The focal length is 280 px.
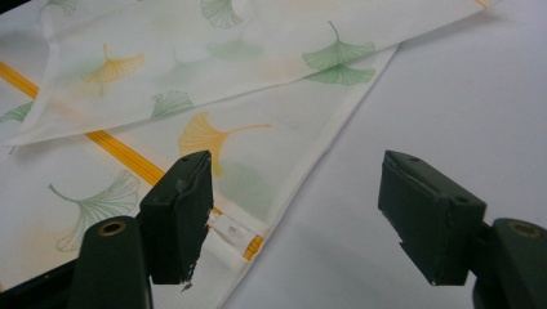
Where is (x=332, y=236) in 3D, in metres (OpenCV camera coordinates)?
(0.031, 0.043, 0.146)

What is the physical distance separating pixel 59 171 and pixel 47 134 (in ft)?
0.151

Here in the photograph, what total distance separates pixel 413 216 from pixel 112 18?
35.9 cm

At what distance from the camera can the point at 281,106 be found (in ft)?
0.665

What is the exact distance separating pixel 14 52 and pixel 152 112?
0.210 m

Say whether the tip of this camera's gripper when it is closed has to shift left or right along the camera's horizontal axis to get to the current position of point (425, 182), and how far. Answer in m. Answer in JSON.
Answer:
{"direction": "right", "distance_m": 0.033}

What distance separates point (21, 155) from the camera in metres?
0.208

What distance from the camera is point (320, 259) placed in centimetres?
14.0

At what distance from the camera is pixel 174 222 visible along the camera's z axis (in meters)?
0.068

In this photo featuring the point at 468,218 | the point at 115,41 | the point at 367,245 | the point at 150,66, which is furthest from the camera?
the point at 115,41

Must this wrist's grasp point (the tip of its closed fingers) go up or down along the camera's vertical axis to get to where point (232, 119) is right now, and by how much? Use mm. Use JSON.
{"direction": "up", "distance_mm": 32}

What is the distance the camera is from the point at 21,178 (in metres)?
0.195

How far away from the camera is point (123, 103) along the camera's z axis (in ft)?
0.746

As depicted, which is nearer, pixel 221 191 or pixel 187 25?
pixel 221 191

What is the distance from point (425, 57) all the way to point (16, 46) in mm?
406

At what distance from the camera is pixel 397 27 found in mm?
244

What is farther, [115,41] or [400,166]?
[115,41]

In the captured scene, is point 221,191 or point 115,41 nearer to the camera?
point 221,191

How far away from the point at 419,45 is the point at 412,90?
0.055 meters

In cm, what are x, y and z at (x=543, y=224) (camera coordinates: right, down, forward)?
(13.4, 3.5, 13.9)

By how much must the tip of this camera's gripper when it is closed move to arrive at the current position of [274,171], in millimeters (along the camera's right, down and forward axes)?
(-8, 4, 58)

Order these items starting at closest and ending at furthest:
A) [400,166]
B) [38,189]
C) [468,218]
[468,218], [400,166], [38,189]

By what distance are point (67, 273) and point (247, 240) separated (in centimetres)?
9.1

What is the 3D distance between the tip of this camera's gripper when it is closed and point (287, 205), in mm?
49

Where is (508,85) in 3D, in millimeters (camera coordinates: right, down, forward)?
(163, -48, 192)

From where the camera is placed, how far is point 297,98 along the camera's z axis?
206 mm

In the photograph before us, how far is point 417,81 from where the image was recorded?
0.667ft
